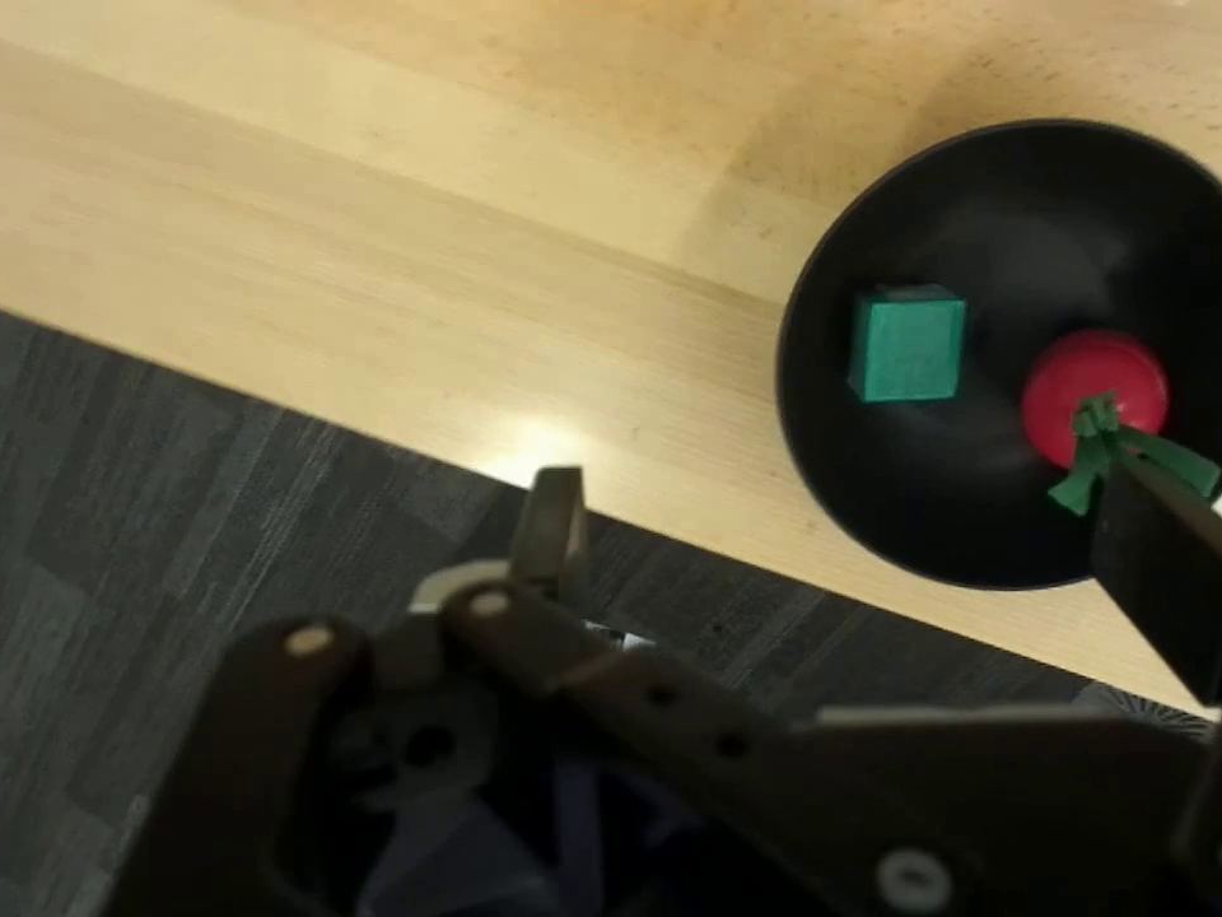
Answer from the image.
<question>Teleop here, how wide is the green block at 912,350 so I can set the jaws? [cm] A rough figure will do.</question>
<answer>4 cm</answer>
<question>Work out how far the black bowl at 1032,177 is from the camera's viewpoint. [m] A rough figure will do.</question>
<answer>0.35 m</answer>
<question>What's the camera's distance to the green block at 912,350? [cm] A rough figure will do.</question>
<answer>37 cm</answer>
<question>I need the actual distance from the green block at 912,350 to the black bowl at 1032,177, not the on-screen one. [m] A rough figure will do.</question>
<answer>0.08 m</answer>
